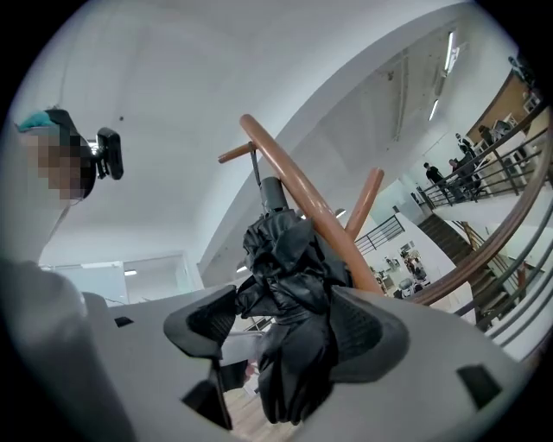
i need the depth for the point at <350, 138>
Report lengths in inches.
118.1 in
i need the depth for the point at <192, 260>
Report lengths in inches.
76.4 in
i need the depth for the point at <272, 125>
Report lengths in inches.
34.1 in
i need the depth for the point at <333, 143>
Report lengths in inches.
118.0 in
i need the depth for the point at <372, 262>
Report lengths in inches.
201.7 in
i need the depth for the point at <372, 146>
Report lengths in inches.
138.0 in
